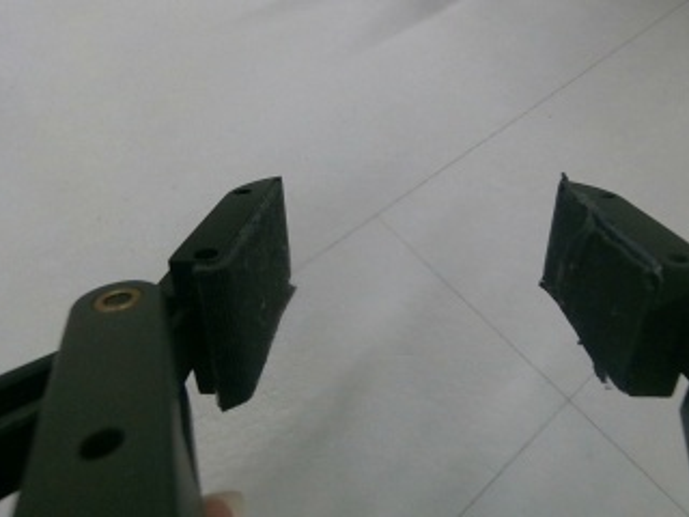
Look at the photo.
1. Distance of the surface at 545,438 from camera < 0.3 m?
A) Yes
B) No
A
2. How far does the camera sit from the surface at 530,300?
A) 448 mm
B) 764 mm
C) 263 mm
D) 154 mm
D
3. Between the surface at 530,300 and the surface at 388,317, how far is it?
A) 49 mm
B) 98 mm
A
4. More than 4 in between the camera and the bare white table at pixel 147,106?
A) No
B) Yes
B
